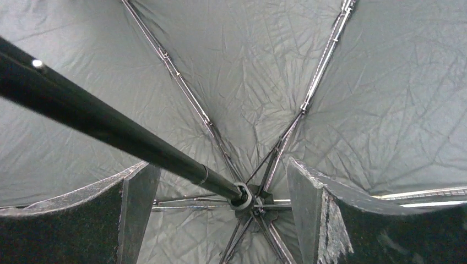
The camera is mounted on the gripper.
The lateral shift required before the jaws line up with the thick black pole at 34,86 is 3.1cm left.
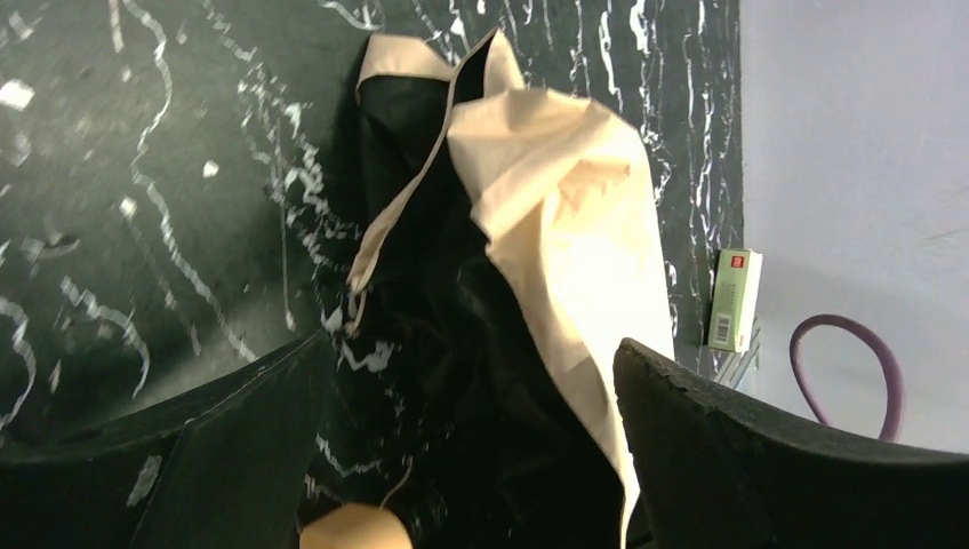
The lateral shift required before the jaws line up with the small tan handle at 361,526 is 3.9cm left.
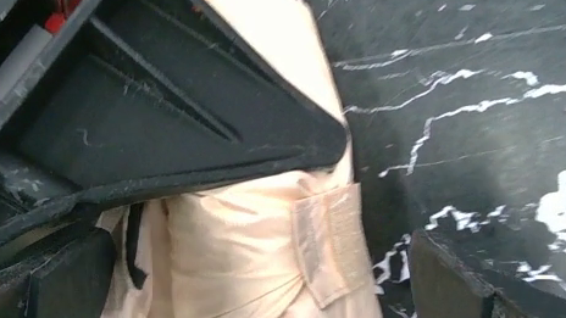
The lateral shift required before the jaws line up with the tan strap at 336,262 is 2.2cm right.
